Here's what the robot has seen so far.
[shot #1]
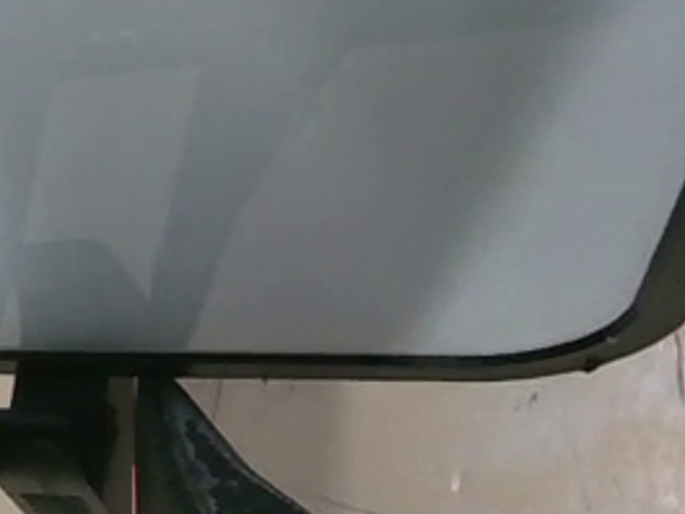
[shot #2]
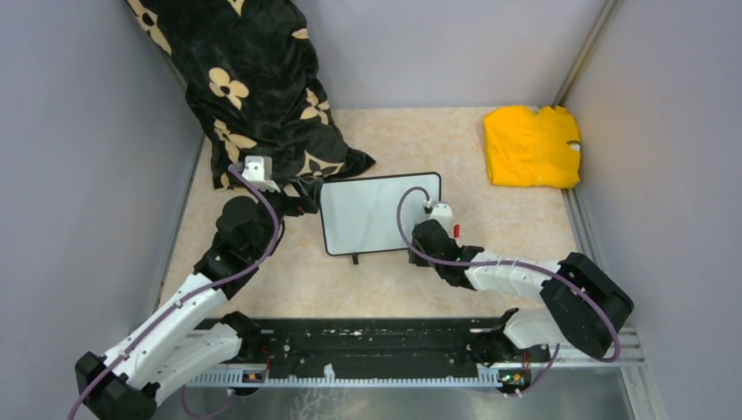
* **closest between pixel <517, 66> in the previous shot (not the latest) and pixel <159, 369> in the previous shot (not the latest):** pixel <517, 66> in the previous shot (not the latest)
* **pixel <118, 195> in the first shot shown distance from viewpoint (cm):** 10.1
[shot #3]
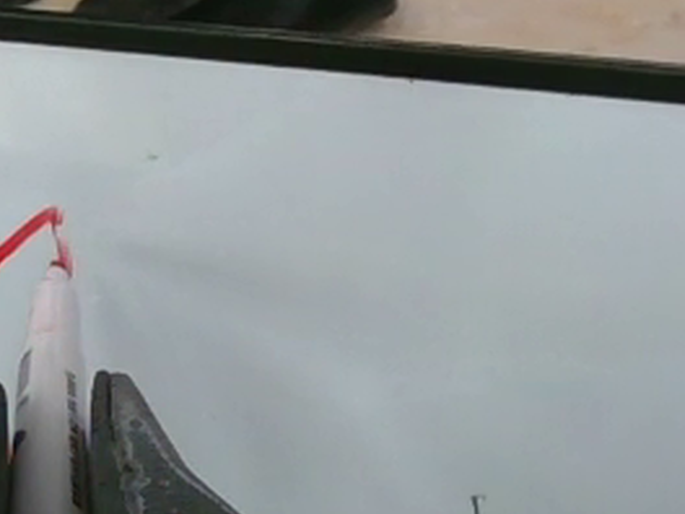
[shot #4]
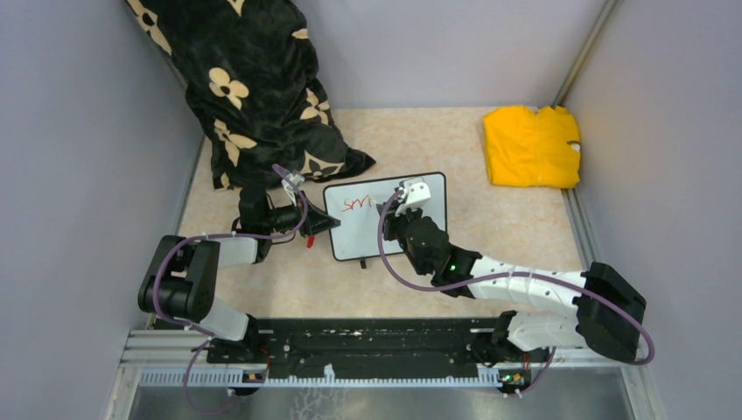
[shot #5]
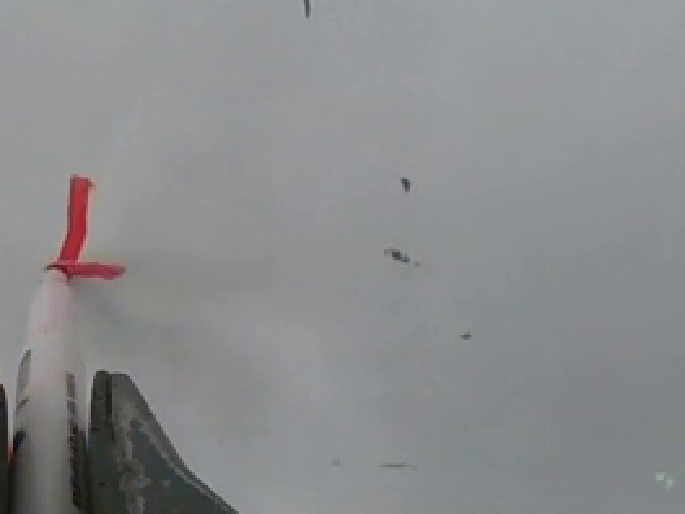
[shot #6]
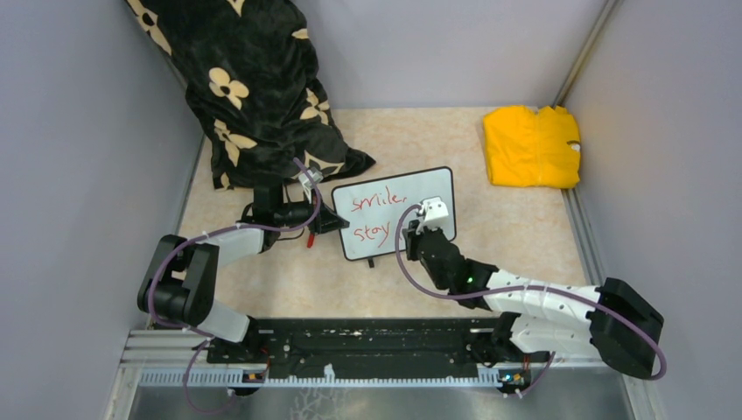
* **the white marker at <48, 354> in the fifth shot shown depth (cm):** 16.2
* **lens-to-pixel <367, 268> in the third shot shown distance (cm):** 20.6
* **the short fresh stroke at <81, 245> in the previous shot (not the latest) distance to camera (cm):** 19.2
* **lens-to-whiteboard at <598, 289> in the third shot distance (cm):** 20.4
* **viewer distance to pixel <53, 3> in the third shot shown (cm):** 41.5
